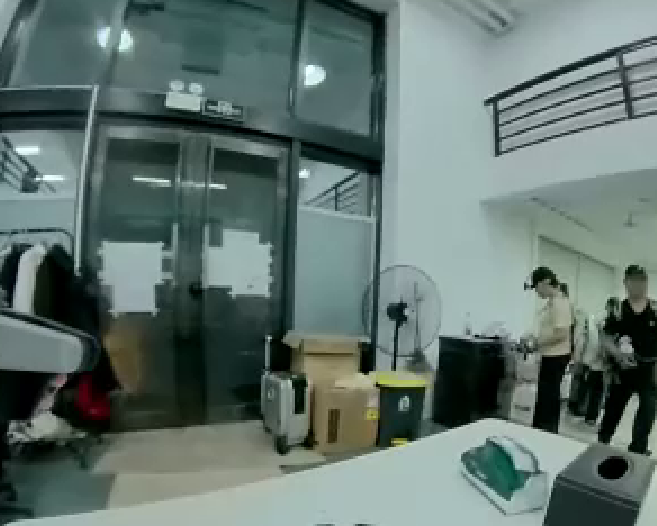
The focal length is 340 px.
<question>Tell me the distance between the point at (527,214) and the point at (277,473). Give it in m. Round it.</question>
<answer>Approximately 4.2 m</answer>
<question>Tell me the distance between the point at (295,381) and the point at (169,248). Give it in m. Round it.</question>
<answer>Approximately 1.4 m</answer>
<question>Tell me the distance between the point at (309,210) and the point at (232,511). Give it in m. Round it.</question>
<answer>Approximately 2.9 m</answer>
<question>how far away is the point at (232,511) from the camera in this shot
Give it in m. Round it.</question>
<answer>Approximately 0.4 m</answer>
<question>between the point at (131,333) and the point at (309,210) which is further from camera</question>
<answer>The point at (309,210)</answer>
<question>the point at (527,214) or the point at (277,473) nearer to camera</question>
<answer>The point at (277,473)</answer>
